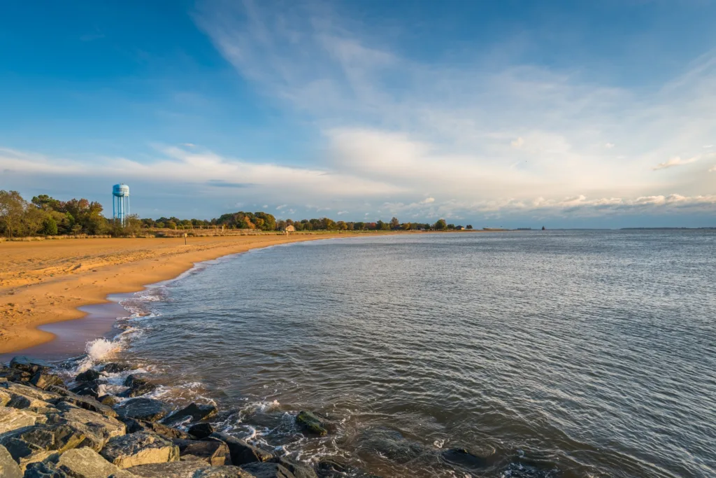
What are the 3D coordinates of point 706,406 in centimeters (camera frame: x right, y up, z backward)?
(971, -466, -983)

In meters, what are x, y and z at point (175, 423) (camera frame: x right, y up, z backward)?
(-4.66, -4.68, -8.98)

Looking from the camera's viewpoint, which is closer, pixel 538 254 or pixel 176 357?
pixel 176 357

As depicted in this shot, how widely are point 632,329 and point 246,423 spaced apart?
17774 millimetres

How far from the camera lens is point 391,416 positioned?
9.31 metres

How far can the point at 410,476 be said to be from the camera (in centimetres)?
720

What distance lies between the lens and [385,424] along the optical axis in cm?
898

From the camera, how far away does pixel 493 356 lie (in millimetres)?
13258

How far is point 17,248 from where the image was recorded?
172 feet

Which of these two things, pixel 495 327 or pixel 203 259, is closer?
pixel 495 327

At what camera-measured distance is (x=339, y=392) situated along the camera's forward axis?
34.9 ft

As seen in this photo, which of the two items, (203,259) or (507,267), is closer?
(507,267)

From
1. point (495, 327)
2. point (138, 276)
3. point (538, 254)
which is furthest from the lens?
point (538, 254)

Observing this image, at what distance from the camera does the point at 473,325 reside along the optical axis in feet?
57.0

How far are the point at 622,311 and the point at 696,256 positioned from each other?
54868 millimetres

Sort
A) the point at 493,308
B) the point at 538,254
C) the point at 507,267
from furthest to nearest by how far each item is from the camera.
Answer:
the point at 538,254, the point at 507,267, the point at 493,308

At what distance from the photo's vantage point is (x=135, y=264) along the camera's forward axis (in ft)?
123

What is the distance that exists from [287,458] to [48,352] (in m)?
11.7

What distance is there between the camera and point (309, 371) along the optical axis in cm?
1216

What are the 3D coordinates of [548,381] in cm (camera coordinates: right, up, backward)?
(610, -457, -1129)

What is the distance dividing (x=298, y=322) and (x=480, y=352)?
9.05 meters

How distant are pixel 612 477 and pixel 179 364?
513 inches

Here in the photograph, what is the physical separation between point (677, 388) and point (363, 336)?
35.2ft
